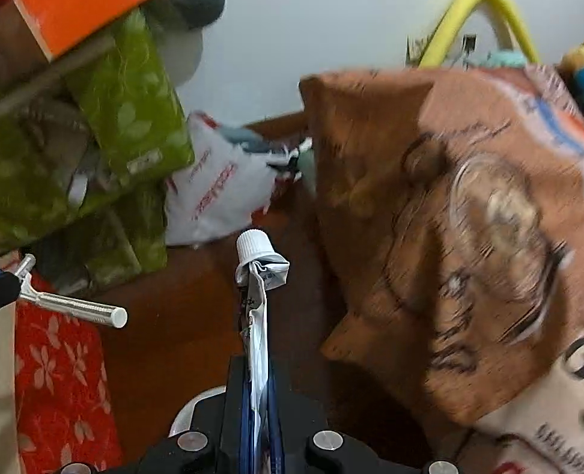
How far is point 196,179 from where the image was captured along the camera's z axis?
837 millimetres

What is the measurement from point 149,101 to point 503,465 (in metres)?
0.62

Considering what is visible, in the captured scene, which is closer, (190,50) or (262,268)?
(262,268)

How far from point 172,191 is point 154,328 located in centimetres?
33.1

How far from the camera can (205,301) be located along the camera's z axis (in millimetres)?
814

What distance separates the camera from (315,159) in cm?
53.5

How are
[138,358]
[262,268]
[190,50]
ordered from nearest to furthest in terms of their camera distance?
[262,268] < [138,358] < [190,50]

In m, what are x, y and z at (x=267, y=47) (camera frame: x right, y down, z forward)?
(-0.057, -0.543, 0.957)

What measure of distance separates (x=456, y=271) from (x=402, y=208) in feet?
0.29

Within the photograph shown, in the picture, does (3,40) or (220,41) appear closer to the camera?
(3,40)

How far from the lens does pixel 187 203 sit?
857 millimetres

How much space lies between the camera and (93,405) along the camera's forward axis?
56.7cm

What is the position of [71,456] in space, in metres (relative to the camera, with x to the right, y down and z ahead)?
(-0.328, 0.326, 0.412)

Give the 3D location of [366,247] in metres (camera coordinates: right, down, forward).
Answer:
(0.086, 0.011, 0.424)

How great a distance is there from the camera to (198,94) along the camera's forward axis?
1.00 m

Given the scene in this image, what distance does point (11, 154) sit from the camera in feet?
1.43

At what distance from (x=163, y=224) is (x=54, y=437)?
582mm

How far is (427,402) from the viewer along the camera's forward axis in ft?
1.06

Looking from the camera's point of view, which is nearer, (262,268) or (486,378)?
(262,268)

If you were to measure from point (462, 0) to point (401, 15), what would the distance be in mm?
225

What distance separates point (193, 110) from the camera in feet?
3.37

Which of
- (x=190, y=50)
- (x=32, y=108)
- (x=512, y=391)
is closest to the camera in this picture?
(x=512, y=391)

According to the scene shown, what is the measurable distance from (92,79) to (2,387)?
45.1cm
